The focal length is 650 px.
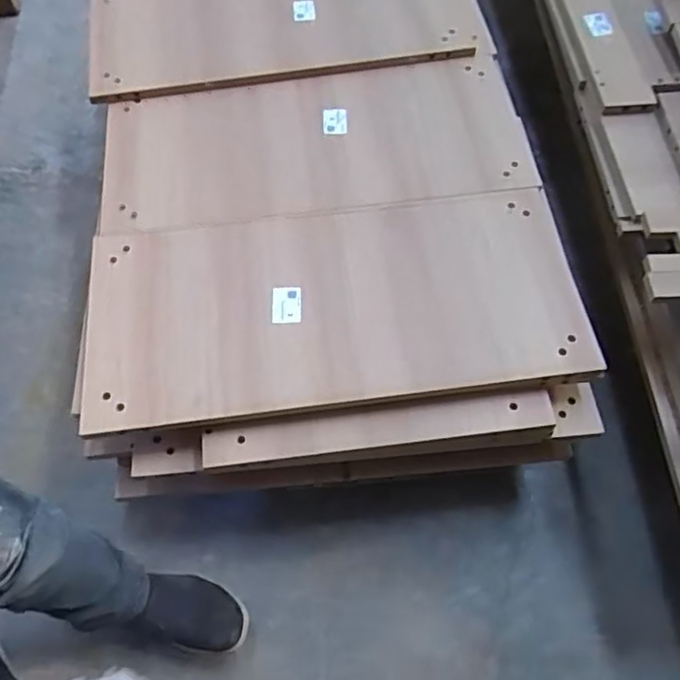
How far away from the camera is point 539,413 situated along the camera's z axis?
0.884 m

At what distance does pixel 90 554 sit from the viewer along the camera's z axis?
2.656 ft

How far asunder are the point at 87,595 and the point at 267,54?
3.563 ft

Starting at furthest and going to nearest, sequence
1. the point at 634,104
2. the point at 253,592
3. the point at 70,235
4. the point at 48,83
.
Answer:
the point at 48,83, the point at 70,235, the point at 634,104, the point at 253,592

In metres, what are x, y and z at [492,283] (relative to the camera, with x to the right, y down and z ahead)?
(0.226, -0.084, 0.961)

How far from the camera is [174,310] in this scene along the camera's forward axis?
92.2 centimetres

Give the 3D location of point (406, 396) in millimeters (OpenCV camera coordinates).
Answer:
(89, 76, 869)

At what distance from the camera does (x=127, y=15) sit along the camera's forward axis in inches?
48.37

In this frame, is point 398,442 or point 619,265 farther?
point 619,265

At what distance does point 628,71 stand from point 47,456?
1.171m

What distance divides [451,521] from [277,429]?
0.352 m

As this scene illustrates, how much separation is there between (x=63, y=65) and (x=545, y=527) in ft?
4.692

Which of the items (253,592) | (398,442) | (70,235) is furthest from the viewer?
(70,235)

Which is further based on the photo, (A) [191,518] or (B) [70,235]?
(B) [70,235]

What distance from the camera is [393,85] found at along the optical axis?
1169 millimetres

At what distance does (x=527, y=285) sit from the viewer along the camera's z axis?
951 millimetres

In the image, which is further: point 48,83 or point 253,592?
point 48,83

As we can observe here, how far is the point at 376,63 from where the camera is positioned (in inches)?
46.42

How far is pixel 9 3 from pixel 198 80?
0.798 m

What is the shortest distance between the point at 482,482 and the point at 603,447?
0.221 metres

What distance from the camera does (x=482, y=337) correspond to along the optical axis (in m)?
0.904

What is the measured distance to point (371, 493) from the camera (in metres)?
1.032

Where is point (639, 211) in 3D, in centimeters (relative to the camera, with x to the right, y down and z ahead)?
(46.2, -19.8, 100.3)
